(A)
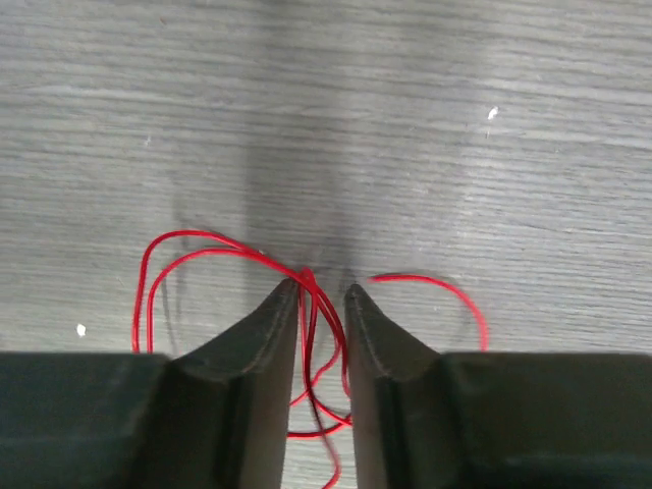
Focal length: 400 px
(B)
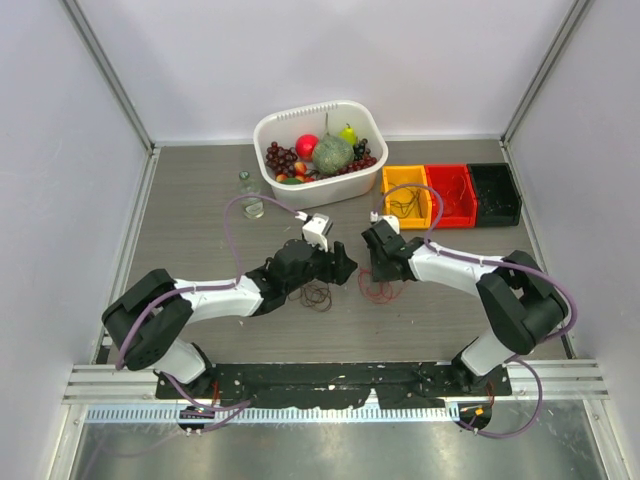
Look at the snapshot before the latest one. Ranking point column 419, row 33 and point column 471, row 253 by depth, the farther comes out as point column 471, row 253.
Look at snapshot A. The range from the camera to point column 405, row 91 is 125 mm.
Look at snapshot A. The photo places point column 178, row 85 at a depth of 124 mm.
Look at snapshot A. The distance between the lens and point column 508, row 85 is 124 mm.
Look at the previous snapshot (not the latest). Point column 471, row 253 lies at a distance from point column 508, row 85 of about 57 mm.
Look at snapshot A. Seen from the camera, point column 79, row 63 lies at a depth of 122 mm.
